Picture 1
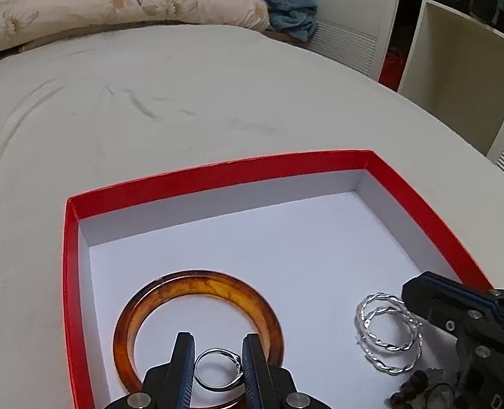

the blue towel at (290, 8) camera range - 1287 millimetres
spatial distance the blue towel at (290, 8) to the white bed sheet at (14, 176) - 1502 millimetres
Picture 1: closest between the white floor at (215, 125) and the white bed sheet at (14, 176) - the white bed sheet
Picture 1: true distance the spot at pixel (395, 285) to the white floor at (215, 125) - 222 millimetres
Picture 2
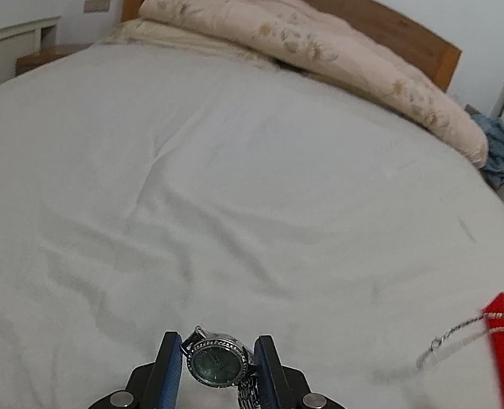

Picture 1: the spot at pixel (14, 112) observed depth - 320 millimetres
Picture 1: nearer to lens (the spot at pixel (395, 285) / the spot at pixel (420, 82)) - the spot at pixel (395, 285)
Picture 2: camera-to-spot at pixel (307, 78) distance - 1129 millimetres
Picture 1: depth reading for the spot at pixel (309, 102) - 406 millimetres
